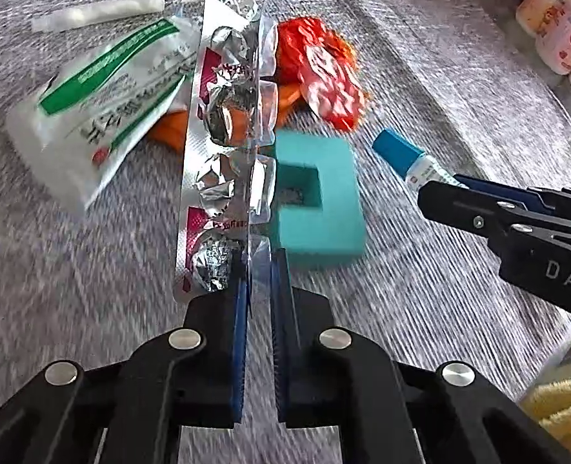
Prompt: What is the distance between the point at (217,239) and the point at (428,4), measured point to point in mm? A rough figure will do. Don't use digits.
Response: three hundred forty-three millimetres

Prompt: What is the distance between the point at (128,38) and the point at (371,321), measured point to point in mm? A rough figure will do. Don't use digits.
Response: one hundred seventy-nine millimetres

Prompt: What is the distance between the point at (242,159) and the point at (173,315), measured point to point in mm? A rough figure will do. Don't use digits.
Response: seventy-one millimetres

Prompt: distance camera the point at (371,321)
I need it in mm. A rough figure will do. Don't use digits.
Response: one hundred seventy-seven millimetres

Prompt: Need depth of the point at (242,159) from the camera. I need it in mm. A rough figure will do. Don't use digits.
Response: one hundred twenty-four millimetres

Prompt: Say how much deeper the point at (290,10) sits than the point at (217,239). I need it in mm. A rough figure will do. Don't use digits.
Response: one hundred thirty-seven millimetres

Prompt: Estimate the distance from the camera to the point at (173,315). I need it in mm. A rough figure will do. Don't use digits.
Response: one hundred fifty-three millimetres

